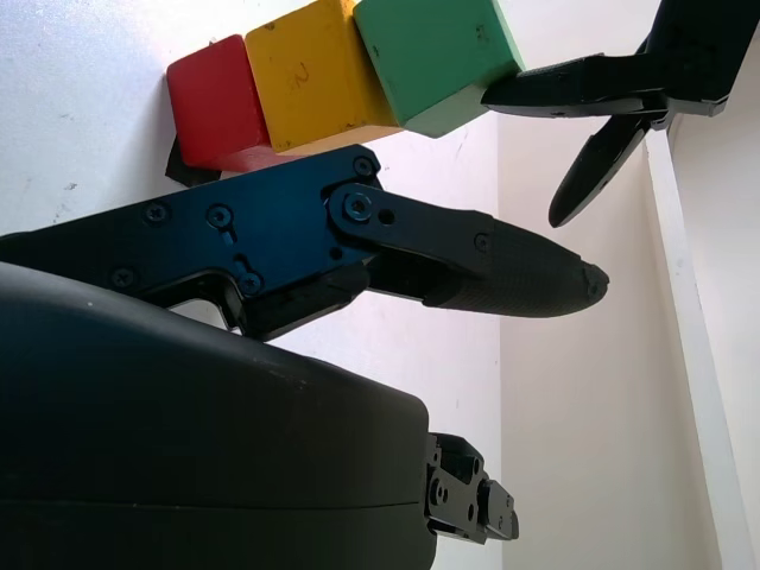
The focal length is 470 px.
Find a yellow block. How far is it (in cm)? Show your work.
Location: (317, 83)
Endpoints: (261, 100), (370, 61)
Apparent size = √((370 - 261)² + (100 - 61)²) = 116 px
Actual size ≈ 4.9 cm
Depth = focal length × actual size / apparent size = 470 × 4.9 / 116 = 19.9 cm
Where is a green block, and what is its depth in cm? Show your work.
Location: (439, 52)
Endpoints: (380, 77), (506, 24)
Apparent size = √((506 - 380)² + (77 - 24)²) = 137 px
Actual size ≈ 4.9 cm
Depth = focal length × actual size / apparent size = 470 × 4.9 / 137 = 16.8 cm
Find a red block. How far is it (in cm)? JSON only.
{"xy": [220, 124], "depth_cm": 20.6}
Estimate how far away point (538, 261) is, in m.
0.098
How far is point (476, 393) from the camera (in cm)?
57.3
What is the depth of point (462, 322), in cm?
56.5
